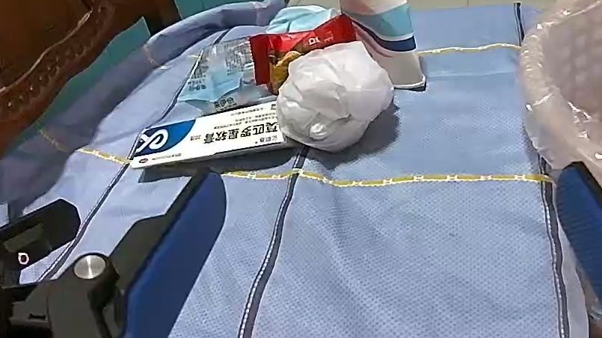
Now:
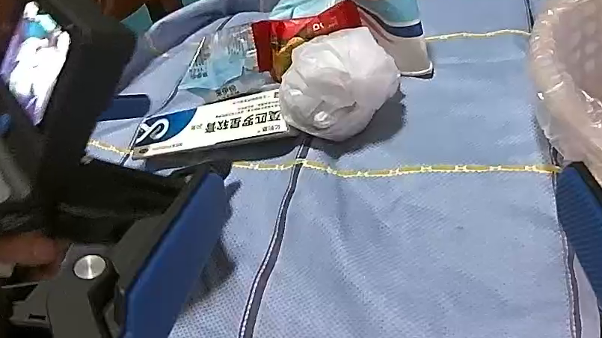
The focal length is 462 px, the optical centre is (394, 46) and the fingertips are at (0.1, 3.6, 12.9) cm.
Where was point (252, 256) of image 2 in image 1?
[250, 262]
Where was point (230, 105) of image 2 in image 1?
[228, 116]
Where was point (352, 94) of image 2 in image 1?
[347, 106]
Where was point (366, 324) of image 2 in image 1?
[362, 327]
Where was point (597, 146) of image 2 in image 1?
[583, 156]
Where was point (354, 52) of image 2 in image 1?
[349, 66]
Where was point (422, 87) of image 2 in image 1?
[415, 99]
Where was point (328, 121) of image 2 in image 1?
[324, 132]
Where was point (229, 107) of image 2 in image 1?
[227, 118]
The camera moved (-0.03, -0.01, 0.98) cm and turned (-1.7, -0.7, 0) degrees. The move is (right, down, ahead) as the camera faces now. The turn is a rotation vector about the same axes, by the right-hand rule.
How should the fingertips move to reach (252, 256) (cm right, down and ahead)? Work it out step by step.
Match in image 1: (250, 262)
Lens distortion: too large to triangulate
Depth by eye ≈ 23.4 cm
Right of the camera ≈ -8.1 cm
Down from the camera ≈ 12.0 cm
Offset = (right, down, depth) - fingertips = (-8.1, 12.0, 23.4) - (0.1, 3.6, 12.9) = (-8.2, 8.4, 10.5) cm
Would closing now pinch that exact spot? no
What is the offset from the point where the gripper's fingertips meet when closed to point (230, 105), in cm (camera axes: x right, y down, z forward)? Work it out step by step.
Match in image 1: (228, 116)
Lens distortion: small
Corrected for the turn = (228, 116) rotated by (1.7, 0.7, 0) degrees = (235, 102)
Parallax in x = 235 - 230 = 5 px, too small to triangulate
Depth by eye ≈ 32.2 cm
Right of the camera ≈ -12.1 cm
Down from the camera ≈ 4.3 cm
Offset = (right, down, depth) - fingertips = (-12.1, 4.3, 32.2) - (0.1, 3.6, 12.9) = (-12.2, 0.7, 19.3) cm
Would closing now pinch that exact spot? no
